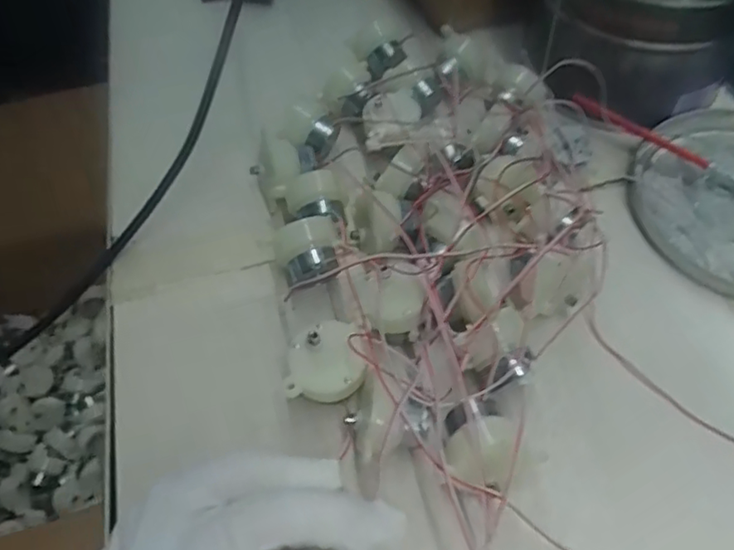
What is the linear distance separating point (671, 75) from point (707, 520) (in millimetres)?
233

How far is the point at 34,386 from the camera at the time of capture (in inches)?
25.67

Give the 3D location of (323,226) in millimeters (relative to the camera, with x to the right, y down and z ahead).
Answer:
(-20, -23, 291)

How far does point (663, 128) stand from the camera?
1.146 ft

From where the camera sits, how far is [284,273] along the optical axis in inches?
12.07

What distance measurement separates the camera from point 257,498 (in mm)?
217

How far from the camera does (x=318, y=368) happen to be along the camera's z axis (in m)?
0.256

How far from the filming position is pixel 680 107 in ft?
1.132

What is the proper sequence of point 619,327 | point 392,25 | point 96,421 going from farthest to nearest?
point 96,421
point 392,25
point 619,327

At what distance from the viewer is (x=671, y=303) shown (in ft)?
0.949

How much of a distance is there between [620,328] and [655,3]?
179 millimetres

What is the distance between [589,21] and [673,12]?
44mm

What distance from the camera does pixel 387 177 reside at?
0.307m

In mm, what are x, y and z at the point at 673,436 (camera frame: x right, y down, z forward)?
(131, 69, 259)

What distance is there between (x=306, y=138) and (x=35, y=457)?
47.2 centimetres

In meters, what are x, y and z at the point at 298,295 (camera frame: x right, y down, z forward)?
(-0.033, 0.010, 0.305)

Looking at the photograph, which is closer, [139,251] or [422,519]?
[422,519]

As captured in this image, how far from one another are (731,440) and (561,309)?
8.8cm

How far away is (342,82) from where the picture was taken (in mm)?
357

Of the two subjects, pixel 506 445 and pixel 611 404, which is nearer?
pixel 506 445

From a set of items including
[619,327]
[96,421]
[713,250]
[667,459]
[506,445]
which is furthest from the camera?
[96,421]

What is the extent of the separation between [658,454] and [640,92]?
7.96 inches

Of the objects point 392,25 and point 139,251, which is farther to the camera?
point 392,25
